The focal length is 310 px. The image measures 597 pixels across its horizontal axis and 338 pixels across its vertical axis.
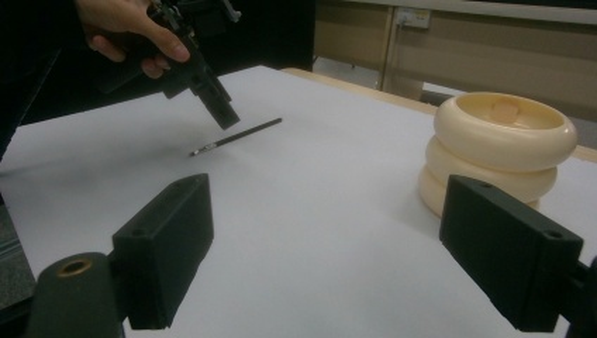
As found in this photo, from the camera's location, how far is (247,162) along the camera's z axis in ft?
1.200

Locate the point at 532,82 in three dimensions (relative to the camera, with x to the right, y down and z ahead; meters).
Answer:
(1.011, -0.372, 1.307)

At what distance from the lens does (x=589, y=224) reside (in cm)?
28.0

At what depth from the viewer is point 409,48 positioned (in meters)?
1.563

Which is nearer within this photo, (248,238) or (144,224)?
(144,224)

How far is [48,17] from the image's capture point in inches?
10.70

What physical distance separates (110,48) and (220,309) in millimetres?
276

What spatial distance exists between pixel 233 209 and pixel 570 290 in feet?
0.860

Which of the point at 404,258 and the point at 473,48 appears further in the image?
the point at 473,48

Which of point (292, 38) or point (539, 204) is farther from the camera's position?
point (292, 38)

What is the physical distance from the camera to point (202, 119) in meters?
0.465

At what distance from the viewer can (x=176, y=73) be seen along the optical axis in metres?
0.313

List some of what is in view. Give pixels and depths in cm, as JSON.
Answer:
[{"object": "holder", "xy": [496, 151], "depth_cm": 22.2}]

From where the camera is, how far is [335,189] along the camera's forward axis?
32.3 centimetres

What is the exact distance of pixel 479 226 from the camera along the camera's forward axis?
0.085 metres

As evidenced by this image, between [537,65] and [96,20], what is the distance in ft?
5.159

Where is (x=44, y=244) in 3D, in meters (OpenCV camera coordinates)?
(-0.216, 0.064, 0.259)

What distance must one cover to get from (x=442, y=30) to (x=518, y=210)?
1623mm
